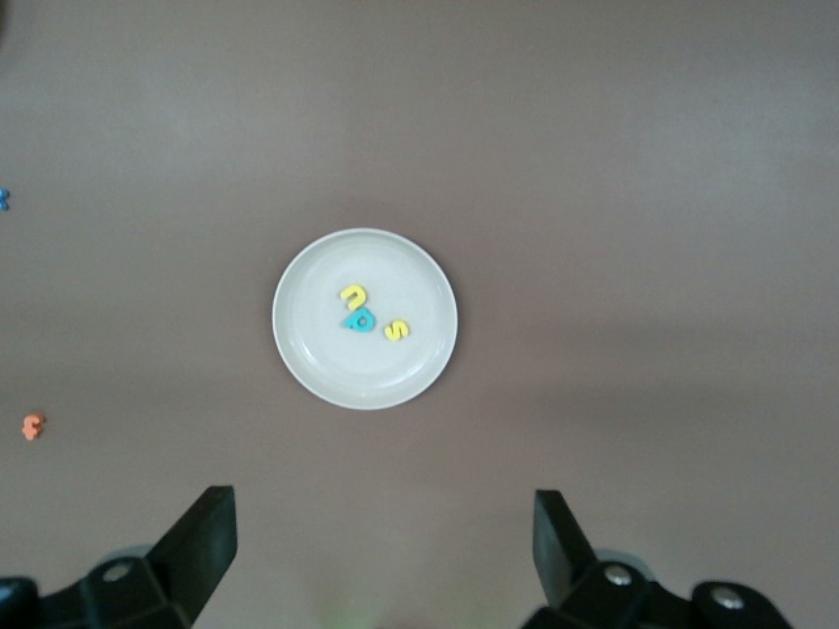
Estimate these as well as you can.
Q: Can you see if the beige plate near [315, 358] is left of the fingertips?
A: Yes.
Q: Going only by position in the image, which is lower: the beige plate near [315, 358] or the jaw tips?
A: The jaw tips.
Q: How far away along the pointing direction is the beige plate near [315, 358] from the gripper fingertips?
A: 40.3cm.
